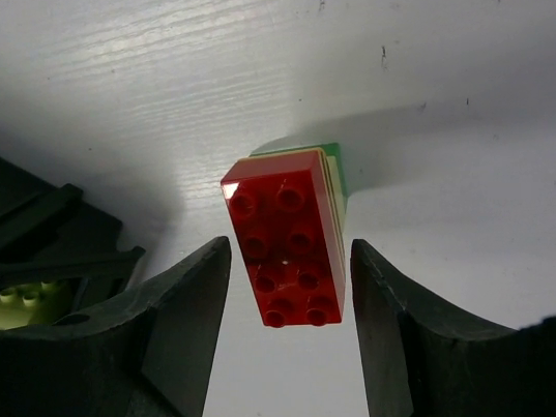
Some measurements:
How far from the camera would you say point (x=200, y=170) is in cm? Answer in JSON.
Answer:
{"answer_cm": 22.2}
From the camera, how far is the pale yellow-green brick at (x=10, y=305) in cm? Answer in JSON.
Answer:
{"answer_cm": 25.8}
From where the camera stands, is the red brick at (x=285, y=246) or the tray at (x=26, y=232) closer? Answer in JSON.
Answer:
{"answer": "red brick"}
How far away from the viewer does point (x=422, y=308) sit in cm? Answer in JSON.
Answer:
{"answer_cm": 8.3}
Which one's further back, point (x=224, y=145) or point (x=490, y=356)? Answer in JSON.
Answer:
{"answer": "point (x=224, y=145)"}
